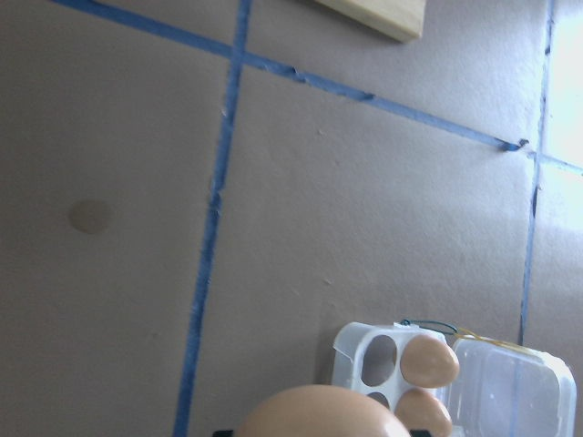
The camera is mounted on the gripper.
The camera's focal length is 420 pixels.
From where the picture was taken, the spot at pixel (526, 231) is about 19.8 inches away.
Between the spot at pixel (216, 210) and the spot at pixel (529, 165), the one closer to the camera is the spot at pixel (216, 210).
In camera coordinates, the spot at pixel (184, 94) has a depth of 11.5 inches.
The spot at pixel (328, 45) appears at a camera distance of 13.9 inches.
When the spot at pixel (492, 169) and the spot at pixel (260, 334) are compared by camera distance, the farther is the spot at pixel (492, 169).
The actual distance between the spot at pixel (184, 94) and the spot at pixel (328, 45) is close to 5.3 inches.
